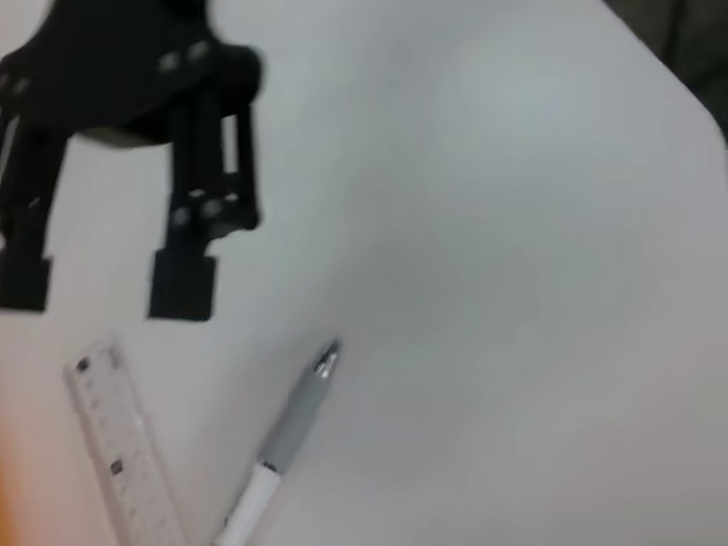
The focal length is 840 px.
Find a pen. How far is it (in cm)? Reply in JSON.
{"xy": [291, 439], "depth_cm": 32.1}
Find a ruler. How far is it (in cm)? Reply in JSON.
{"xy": [124, 450], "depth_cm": 35.2}
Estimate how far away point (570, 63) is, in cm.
34.8
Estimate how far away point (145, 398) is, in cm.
35.8
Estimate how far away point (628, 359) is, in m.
0.300
